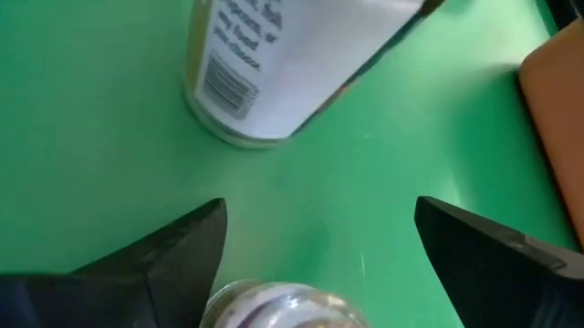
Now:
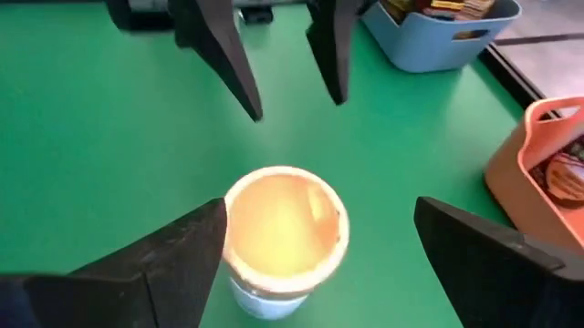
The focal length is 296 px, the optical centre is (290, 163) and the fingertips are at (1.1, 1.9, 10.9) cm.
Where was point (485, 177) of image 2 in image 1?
[516, 75]
